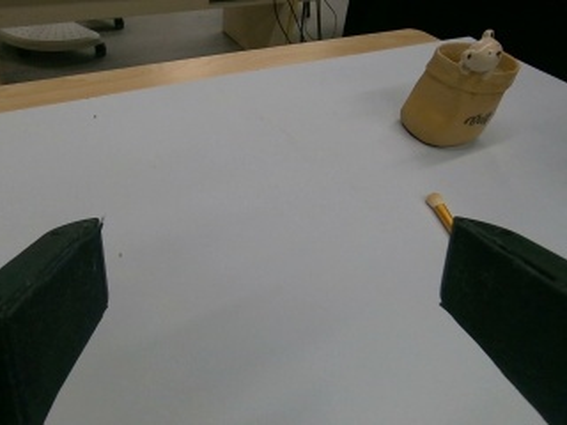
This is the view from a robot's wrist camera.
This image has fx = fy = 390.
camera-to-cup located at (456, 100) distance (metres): 0.346
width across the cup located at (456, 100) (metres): 0.073
